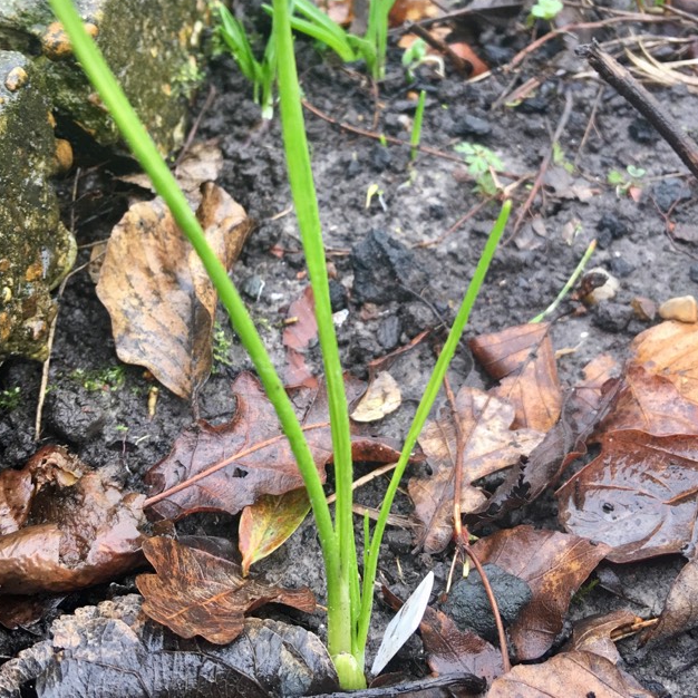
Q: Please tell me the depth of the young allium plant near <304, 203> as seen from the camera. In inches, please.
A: It's roughly 11.6 inches from the lens.
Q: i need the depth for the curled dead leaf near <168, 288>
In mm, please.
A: Roughly 472 millimeters from the viewpoint.
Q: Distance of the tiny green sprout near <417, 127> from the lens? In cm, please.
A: Close to 55.1 centimeters.
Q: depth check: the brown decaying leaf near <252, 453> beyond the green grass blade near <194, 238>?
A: yes
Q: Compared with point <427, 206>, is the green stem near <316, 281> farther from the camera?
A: no
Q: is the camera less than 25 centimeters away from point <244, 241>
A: no
